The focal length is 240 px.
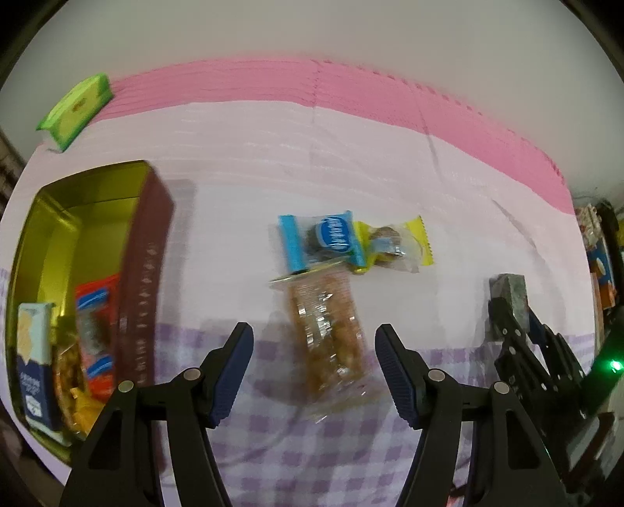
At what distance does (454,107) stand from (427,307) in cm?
34.4

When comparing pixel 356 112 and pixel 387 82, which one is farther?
pixel 387 82

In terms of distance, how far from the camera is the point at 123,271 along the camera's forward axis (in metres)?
0.103

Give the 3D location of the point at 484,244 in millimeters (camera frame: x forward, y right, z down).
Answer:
(199, 175, -21)

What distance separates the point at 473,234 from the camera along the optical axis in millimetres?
200

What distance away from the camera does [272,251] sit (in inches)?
6.63

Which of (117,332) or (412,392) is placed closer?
(412,392)

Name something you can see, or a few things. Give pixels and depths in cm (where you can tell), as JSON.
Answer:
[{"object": "open tin", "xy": [144, 273], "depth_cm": 12.7}, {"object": "orange packet", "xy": [98, 328]}, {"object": "blue-wrapped snack", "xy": [324, 242], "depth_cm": 14.9}, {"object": "green box", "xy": [76, 109]}, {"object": "blue-and-white carton", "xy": [35, 371]}, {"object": "clear-wrapped golden-brown bar", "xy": [332, 332]}]

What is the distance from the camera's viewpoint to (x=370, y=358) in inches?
6.04

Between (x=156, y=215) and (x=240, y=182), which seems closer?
(x=156, y=215)

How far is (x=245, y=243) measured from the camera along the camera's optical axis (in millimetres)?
168

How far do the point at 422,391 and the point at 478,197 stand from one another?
0.247 meters

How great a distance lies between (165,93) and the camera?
22.1 cm

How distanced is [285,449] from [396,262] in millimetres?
159

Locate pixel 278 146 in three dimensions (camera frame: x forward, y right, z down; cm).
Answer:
(20.2, -3.2, -11.0)

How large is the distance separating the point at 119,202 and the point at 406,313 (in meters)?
0.264

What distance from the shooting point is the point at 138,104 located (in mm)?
211

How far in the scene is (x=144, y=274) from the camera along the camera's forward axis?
0.127 meters
